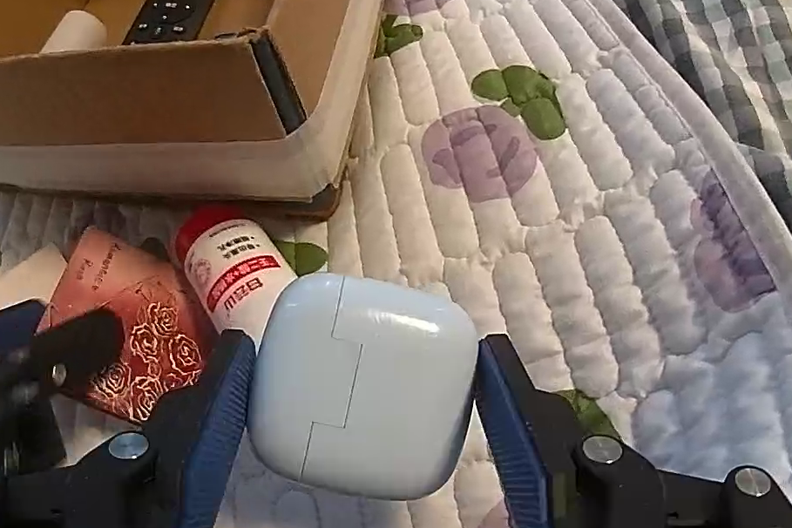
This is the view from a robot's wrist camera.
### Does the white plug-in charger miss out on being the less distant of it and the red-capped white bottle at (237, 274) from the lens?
no

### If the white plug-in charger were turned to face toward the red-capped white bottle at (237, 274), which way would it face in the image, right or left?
left

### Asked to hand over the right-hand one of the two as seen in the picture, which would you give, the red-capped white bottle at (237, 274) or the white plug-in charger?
the white plug-in charger

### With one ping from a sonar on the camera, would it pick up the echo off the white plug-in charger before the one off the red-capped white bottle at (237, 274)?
yes

